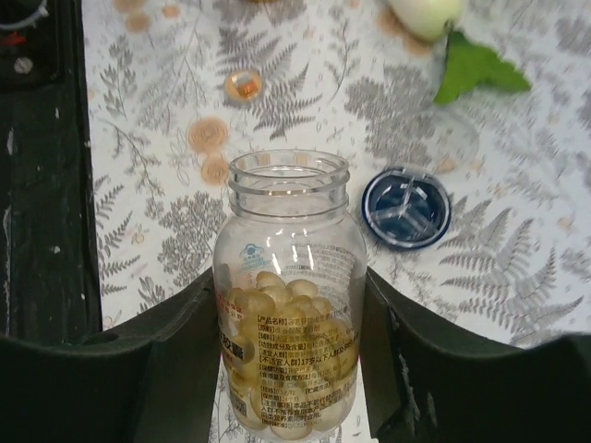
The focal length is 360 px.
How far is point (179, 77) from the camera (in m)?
0.38
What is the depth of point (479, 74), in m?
0.32
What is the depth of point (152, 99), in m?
0.37
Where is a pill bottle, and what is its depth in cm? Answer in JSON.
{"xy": [290, 254], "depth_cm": 9.9}
